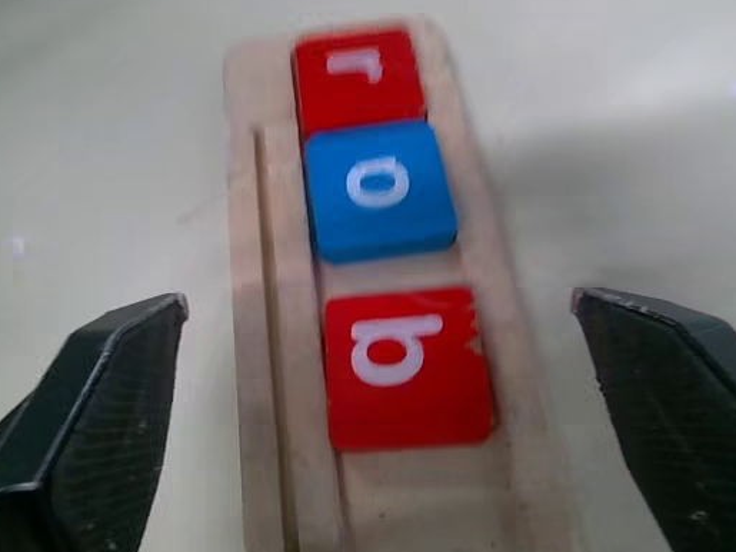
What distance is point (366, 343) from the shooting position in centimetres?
11.5

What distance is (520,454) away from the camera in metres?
0.109

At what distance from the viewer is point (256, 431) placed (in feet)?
0.363

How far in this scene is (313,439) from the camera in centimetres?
11.0

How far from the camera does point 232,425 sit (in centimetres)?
11.1

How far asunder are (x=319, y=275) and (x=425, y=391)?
0.115 feet

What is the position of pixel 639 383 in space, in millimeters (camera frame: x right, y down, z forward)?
(40, 16, 86)

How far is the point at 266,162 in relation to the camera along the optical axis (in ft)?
0.455

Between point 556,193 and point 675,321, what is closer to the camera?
point 675,321

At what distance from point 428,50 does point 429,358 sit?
0.085m

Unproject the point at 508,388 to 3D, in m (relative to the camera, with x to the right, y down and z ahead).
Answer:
(0.028, 0.022, 0.114)

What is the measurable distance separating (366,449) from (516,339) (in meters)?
0.038

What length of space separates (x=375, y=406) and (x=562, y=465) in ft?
0.118

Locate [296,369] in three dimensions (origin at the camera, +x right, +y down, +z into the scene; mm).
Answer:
(-15, 19, 116)

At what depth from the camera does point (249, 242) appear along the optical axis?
0.424 feet

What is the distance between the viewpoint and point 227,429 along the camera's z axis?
0.111 metres

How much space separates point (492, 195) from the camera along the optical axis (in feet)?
0.436

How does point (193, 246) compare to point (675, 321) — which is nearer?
point (675, 321)

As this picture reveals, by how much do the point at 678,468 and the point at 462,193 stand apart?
74mm
